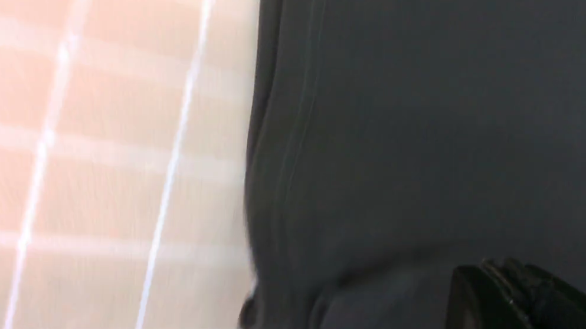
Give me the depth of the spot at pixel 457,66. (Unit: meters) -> about 0.288 m
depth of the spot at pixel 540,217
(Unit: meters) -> about 0.325 m
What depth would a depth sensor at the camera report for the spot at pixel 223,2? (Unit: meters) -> about 0.227 m
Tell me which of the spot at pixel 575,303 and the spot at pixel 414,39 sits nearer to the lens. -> the spot at pixel 575,303
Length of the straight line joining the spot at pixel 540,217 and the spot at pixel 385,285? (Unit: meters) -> about 0.118 m
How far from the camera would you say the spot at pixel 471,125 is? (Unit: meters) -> about 0.295 m
